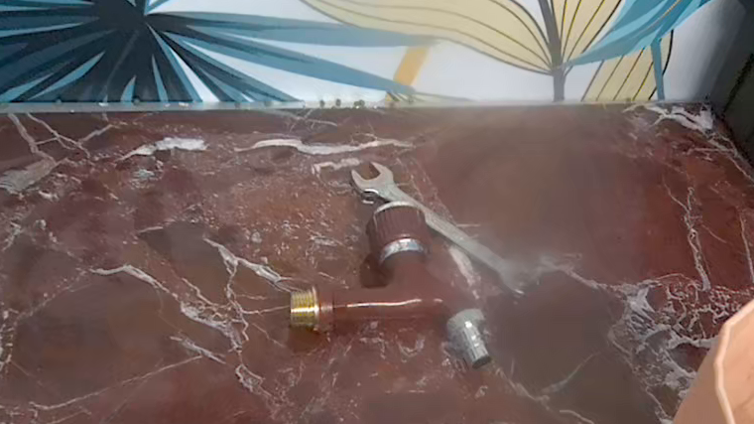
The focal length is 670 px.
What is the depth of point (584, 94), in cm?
62.8
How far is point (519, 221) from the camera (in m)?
0.48
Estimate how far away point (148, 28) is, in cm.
48.0
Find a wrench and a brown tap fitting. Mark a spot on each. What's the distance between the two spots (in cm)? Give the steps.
Wrench: at (447, 232), depth ≈ 45.3 cm
Brown tap fitting: at (415, 298), depth ≈ 38.9 cm
Offset across the image ≈ 4.5 cm
Depth offset = 45.3 - 38.9 = 6.4 cm
Straight-line distance = sqrt(offset across the image^2 + depth offset^2) = sqrt(4.5^2 + 6.4^2) = 7.8 cm
